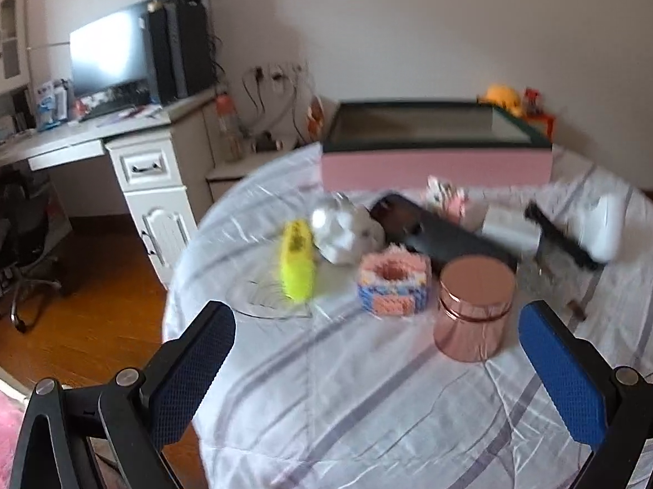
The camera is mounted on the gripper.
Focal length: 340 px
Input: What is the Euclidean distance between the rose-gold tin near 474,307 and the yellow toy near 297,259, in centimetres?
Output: 14.5cm
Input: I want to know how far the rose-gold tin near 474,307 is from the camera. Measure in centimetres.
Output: 17.1cm
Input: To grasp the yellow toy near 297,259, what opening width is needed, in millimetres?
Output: 31mm
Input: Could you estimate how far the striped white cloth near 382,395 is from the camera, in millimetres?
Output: 169mm
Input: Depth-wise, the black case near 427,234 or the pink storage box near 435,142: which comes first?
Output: the black case
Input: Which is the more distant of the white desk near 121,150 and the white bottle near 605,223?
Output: the white desk
